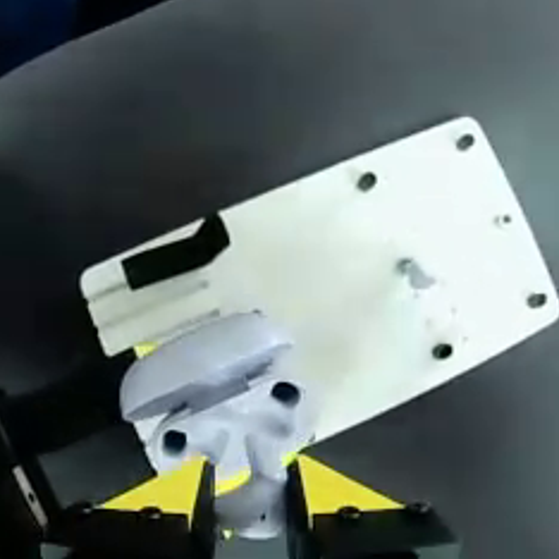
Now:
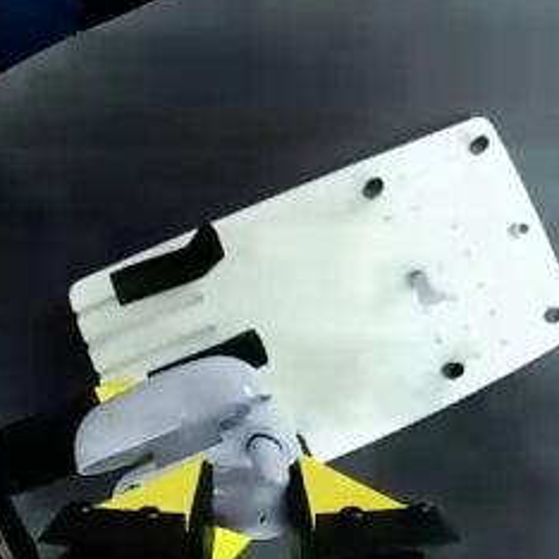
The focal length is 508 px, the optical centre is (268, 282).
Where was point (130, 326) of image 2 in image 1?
[139, 310]
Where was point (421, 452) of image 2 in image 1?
[413, 431]
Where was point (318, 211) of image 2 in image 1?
[315, 203]
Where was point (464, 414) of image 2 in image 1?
[453, 394]
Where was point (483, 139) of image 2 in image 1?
[469, 137]
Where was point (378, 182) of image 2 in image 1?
[371, 177]
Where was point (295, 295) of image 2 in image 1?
[293, 281]
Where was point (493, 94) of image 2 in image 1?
[479, 94]
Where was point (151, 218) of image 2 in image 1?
[156, 210]
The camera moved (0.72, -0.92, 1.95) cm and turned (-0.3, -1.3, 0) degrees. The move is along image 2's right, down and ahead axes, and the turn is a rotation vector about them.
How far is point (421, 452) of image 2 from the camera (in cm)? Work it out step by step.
Match in image 1: (413, 431)
Lens distortion: too large to triangulate
Estimated depth ≈ 29.1 cm
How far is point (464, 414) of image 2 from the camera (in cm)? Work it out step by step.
Match in image 1: (453, 394)
Lens distortion: too large to triangulate
Estimated depth ≈ 29.3 cm
